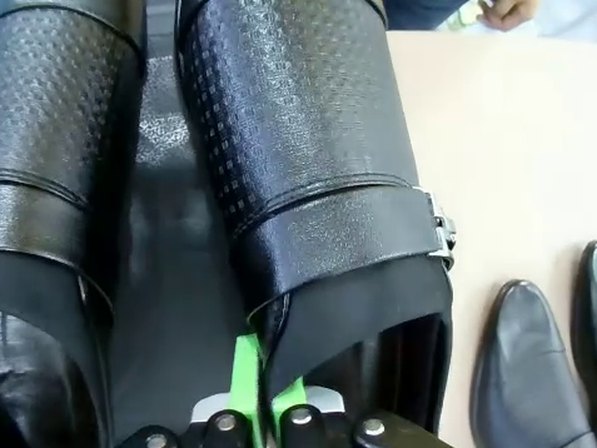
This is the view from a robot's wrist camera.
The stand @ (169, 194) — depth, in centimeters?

About 20.5 centimeters.

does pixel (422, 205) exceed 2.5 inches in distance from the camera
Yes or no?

Yes.

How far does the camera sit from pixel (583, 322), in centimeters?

About 36.9 centimeters.

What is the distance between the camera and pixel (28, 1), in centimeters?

About 13.1 centimeters.

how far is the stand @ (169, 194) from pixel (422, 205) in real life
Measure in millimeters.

About 125 millimeters.

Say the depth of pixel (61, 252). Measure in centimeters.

About 11.8 centimeters.

